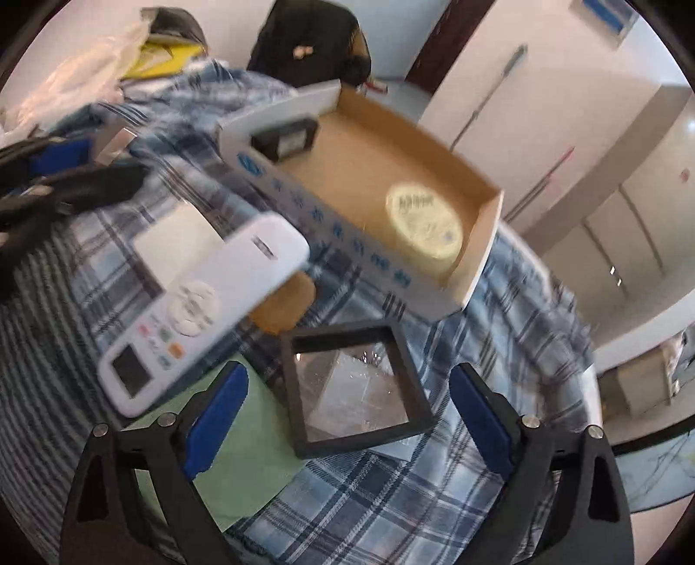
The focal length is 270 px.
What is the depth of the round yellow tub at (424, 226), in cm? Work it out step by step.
True size ≈ 6.4 cm
Opposite edges: (386, 196), (457, 256)
Size in pixels = √((457 - 386)² + (256 - 196)²) = 93 px
Distance from the camera = focal length · true size / size in pixels = 270 · 6.4 / 93 = 18.6 cm
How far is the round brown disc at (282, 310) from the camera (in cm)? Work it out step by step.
True size ≈ 4.3 cm
Opposite edges: (260, 330), (313, 282)
Size in pixels = √((313 - 260)² + (330 - 282)²) = 72 px
Distance from the camera = focal length · true size / size in pixels = 270 · 4.3 / 72 = 16.1 cm
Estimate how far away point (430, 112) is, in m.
1.269
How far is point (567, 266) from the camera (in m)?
0.906
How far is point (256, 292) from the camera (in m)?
0.130
